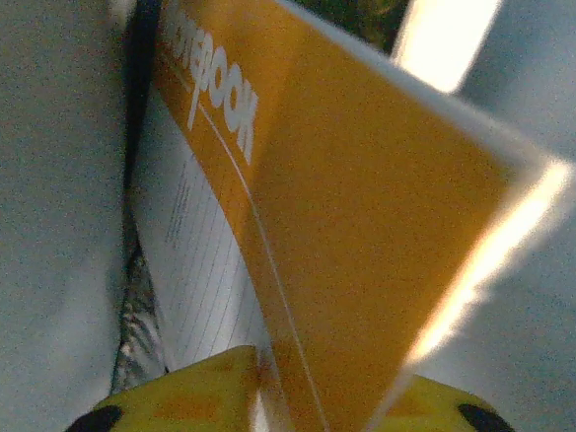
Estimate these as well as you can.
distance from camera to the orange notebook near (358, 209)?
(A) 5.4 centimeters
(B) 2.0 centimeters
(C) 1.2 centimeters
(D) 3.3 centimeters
(A)
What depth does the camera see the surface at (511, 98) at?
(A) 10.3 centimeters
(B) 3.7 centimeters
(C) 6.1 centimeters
(A)
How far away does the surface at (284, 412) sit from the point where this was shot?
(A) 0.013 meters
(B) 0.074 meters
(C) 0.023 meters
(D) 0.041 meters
(B)
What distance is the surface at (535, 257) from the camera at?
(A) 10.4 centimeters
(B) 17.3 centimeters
(A)
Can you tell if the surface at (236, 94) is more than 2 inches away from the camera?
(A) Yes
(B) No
(A)
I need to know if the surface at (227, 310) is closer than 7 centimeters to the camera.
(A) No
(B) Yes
(A)
